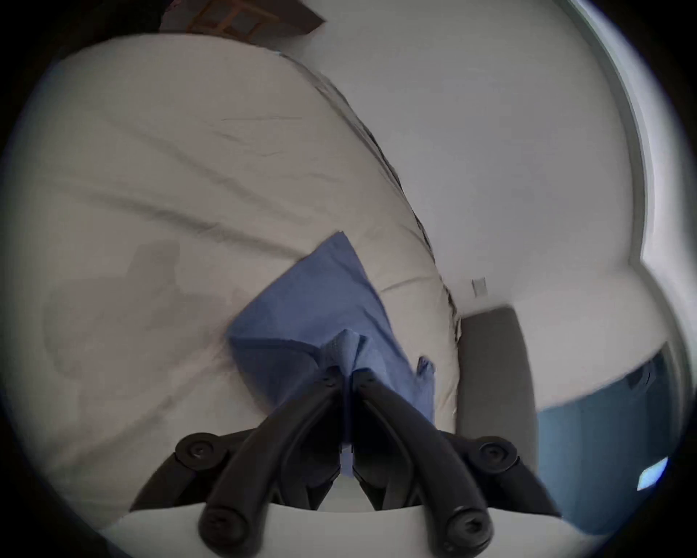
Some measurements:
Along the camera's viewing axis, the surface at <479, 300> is 137.9 centimetres out.
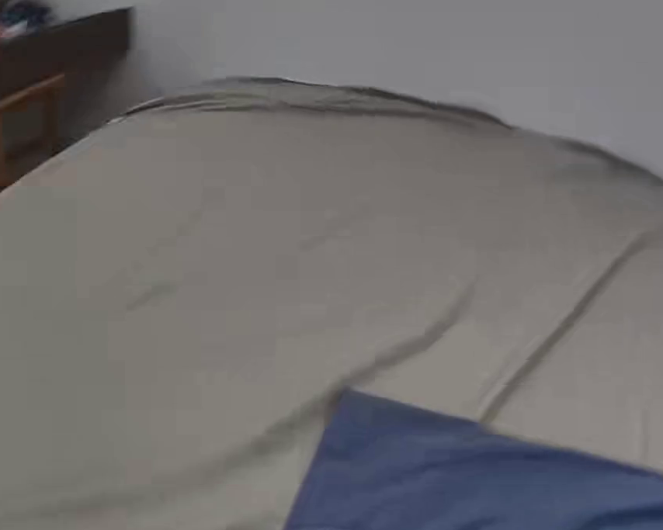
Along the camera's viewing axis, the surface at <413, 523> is 23.7 centimetres out.
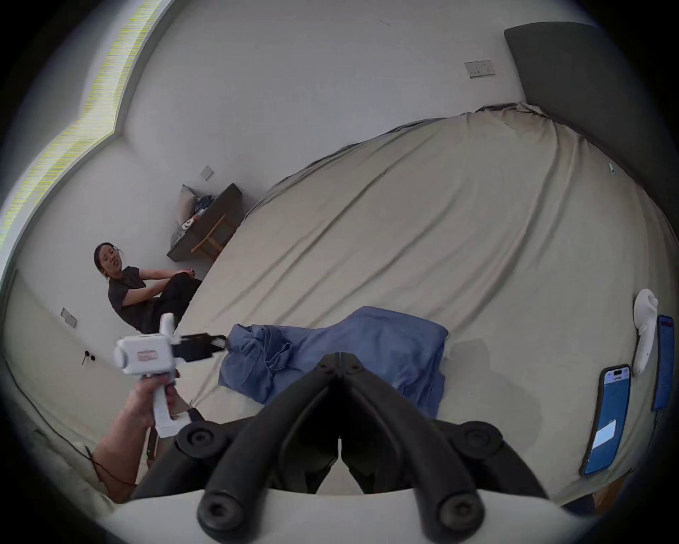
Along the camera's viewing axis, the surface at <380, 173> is 65.6 centimetres out.
